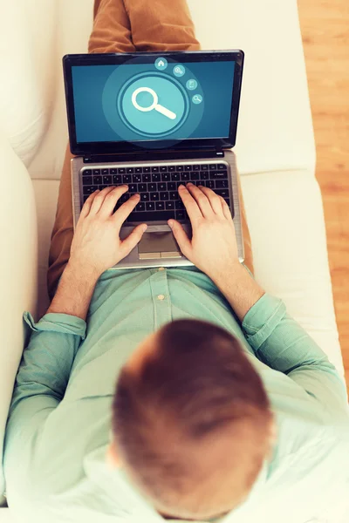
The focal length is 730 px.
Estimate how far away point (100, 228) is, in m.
1.353
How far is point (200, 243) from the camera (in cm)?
136.2
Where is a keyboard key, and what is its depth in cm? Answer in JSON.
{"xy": [151, 215], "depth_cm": 139.9}
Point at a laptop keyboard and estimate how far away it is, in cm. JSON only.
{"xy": [157, 187], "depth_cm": 140.3}
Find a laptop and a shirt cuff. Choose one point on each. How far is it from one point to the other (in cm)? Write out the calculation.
Laptop: at (153, 137), depth ≈ 141.5 cm
Shirt cuff: at (58, 323), depth ≈ 129.9 cm
Offset across the image ≈ 39.0 cm
Depth offset = 141.5 - 129.9 = 11.6 cm
Total distance = √(offset across the image² + depth offset²) = √(39.0² + 11.6²) = 40.7 cm
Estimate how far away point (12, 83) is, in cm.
137.2
